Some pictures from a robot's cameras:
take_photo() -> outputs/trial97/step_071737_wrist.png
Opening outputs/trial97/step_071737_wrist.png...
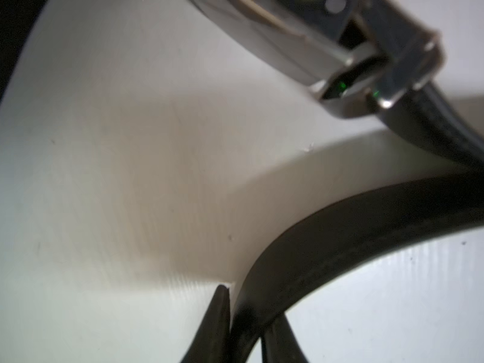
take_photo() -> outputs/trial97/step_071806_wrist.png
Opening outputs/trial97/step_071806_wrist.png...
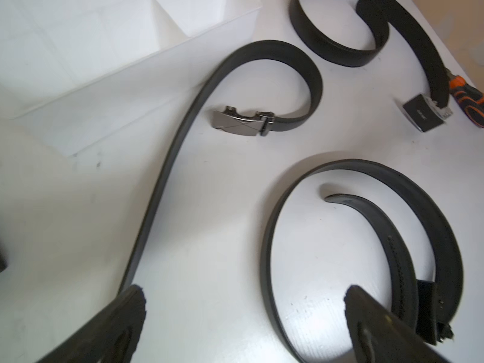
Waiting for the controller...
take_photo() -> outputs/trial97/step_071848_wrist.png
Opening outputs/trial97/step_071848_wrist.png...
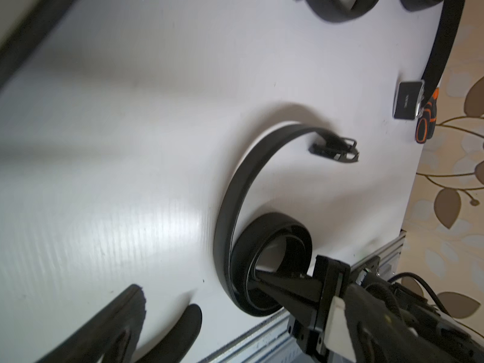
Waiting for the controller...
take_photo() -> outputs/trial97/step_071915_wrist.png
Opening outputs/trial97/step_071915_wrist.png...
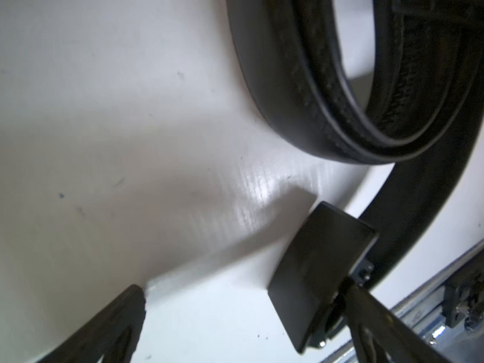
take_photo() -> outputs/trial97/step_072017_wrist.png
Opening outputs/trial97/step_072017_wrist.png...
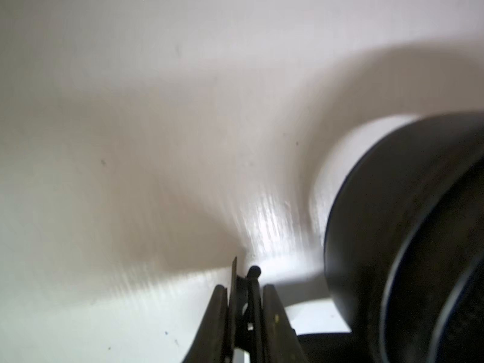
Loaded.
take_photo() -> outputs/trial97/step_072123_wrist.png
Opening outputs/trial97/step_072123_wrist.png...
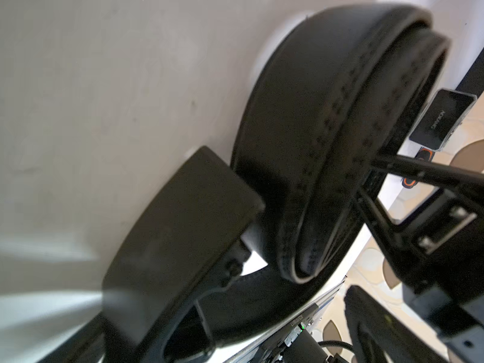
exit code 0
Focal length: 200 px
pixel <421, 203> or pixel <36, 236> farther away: Pixel <421, 203>
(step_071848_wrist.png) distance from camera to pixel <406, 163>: 50 cm
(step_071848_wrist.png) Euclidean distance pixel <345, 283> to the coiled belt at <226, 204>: 15 cm
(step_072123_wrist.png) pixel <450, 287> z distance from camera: 10 cm
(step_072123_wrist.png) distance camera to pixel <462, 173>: 10 cm
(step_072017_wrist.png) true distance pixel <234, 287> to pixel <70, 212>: 8 cm
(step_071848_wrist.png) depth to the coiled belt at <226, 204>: 22 cm
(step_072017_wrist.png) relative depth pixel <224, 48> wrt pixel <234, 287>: -3 cm
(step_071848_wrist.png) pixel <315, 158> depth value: 29 cm
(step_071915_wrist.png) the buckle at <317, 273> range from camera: 10 cm
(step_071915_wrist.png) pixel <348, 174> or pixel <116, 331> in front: Pixel <116, 331>
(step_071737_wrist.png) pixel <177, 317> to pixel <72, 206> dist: 7 cm
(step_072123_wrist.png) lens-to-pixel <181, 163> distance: 8 cm
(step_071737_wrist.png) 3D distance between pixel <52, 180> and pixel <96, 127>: 3 cm
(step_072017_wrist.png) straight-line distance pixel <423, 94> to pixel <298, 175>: 7 cm
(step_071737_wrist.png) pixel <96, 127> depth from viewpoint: 9 cm
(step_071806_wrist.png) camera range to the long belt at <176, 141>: 25 cm
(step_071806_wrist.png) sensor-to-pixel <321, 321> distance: 25 cm
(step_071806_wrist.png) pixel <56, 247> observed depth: 22 cm
